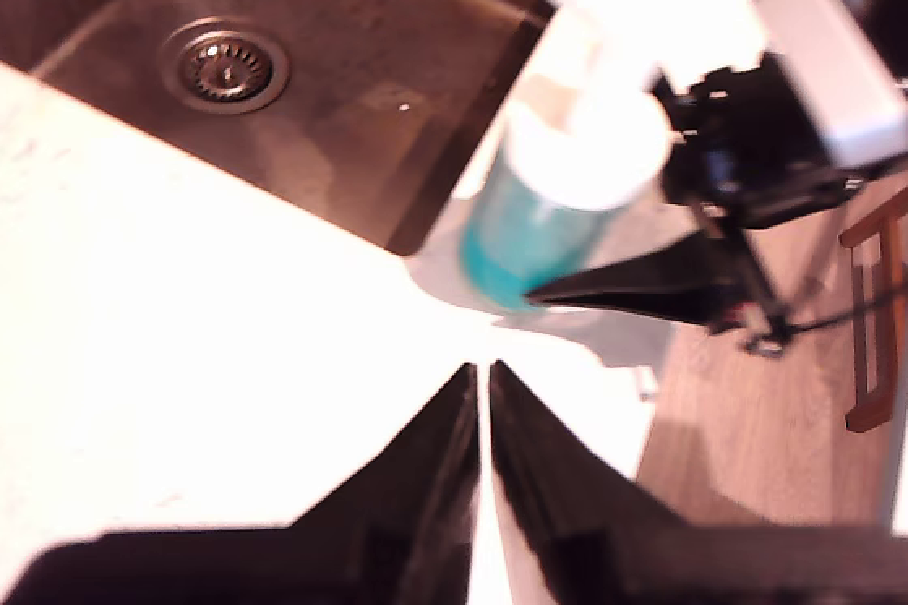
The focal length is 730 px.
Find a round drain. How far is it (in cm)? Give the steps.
Position in the image: (222, 65)
Endpoints: (161, 65), (287, 65)
Size in pixels = 287 - 161 = 126 px
Actual size: about 10.4 cm
Depth = focal length * actual size / size in pixels = 730 * 10.4 / 126 = 60.3 cm
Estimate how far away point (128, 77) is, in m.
0.612
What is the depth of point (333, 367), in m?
0.313
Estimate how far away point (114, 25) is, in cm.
63.2
